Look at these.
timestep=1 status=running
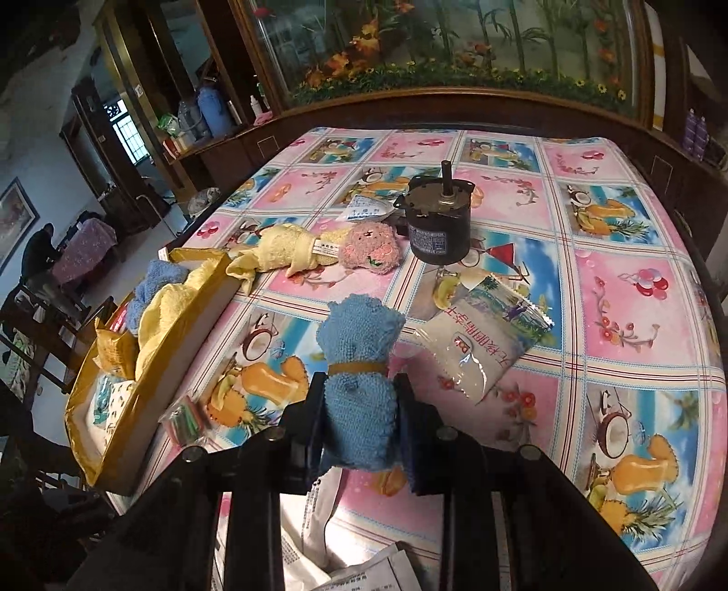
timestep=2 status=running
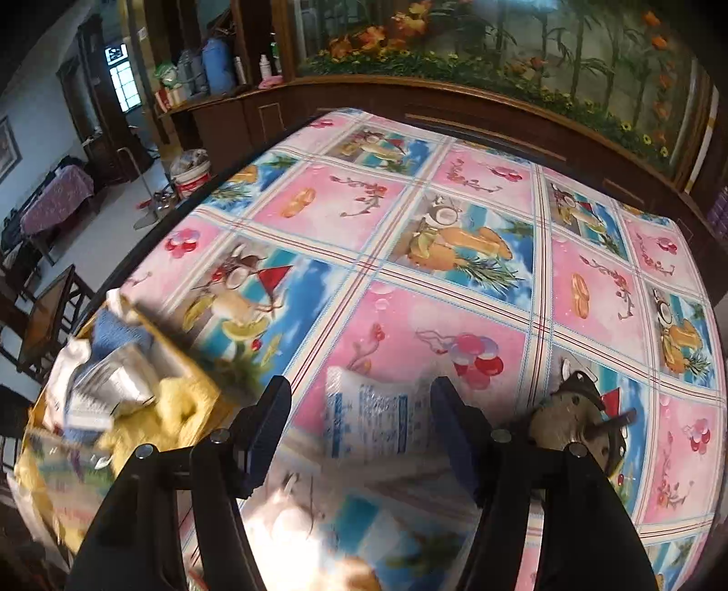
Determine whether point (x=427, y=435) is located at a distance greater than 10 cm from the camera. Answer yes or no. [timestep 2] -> yes
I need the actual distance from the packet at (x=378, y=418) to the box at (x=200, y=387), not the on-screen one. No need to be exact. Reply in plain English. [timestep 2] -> Roughly 11 cm.
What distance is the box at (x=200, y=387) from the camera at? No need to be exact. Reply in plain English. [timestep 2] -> Maybe 13 cm.
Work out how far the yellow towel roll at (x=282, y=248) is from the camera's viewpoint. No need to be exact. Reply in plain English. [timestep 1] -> Roughly 26 cm.
